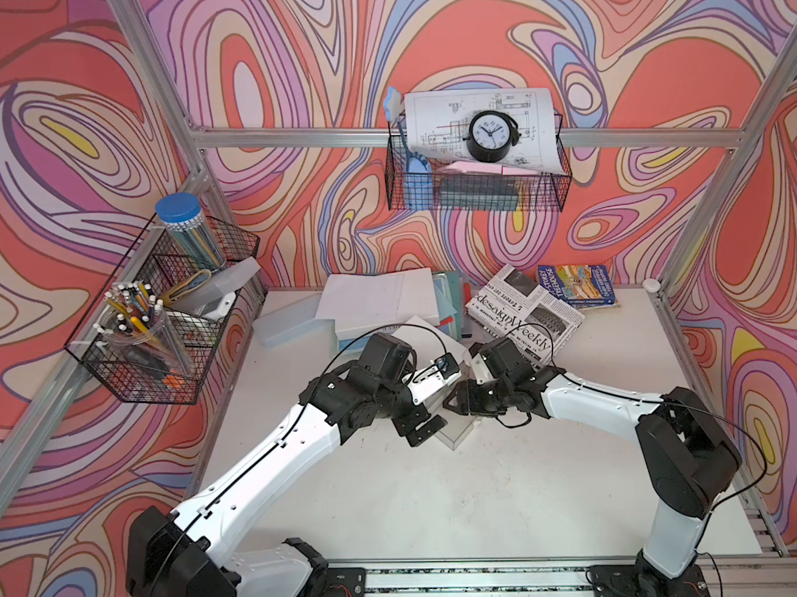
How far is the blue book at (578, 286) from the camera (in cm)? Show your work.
Edges: (545, 287), (612, 284)
Actual size ≈ 18.2 cm
Apparent size = √((612 − 545)² + (287 − 284)²) = 67 px
Focal length ≈ 420 px
Distance from the camera = focal length × actual size / apparent size = 420 × 18.2 / 67 = 114.1 cm
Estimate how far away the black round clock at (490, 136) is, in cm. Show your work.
Edges: (469, 125), (511, 146)
Actual size ≈ 9.0 cm
Apparent size = √((511 − 469)² + (146 − 125)²) = 47 px
Distance from the camera = focal length × actual size / apparent size = 420 × 9.0 / 47 = 80.4 cm
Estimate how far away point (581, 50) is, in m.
0.817
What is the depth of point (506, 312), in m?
1.071
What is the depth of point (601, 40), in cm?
80.5
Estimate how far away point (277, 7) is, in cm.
75.6
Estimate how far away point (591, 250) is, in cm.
117.7
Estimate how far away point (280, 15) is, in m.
0.766
